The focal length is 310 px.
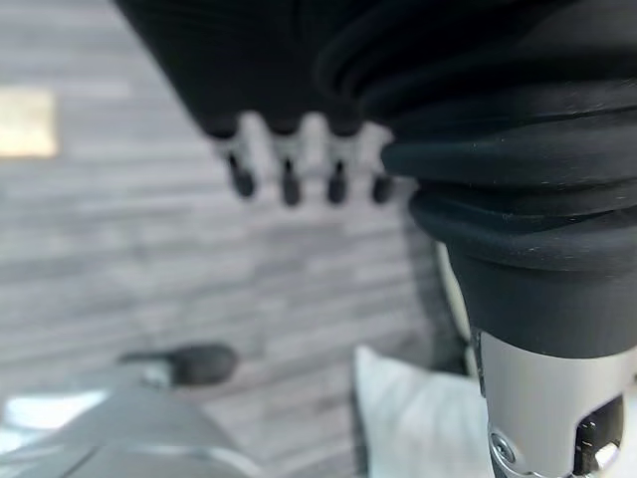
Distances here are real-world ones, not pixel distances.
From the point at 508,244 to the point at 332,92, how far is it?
0.05 m

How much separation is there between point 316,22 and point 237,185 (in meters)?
0.09

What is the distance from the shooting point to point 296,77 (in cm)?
8.6

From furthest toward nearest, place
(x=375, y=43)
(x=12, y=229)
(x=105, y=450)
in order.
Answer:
(x=12, y=229), (x=105, y=450), (x=375, y=43)

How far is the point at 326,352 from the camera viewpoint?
0.60 m

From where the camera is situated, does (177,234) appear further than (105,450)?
Yes

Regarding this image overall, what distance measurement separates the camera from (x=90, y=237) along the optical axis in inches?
20.43

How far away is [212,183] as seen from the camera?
583mm

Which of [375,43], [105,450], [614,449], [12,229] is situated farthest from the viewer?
[12,229]

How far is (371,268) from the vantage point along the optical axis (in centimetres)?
64.8

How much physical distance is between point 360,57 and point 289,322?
55.7cm

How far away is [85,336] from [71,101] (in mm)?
397

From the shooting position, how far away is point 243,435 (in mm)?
547

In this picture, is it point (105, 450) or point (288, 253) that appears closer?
point (105, 450)

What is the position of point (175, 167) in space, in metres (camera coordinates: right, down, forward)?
(-0.272, -0.162, 0.569)

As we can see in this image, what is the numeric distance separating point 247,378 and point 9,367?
354 mm

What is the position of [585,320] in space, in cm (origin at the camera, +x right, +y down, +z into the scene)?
(5.7, 1.4, 6.9)

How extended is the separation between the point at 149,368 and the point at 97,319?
117mm

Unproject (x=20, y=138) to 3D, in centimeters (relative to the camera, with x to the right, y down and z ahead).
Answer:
(-49.6, -19.2, 50.3)

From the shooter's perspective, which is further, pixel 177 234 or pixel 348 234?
pixel 348 234

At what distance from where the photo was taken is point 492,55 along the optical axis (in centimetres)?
5.1

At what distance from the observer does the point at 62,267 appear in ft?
1.65

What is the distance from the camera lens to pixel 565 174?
0.170 ft
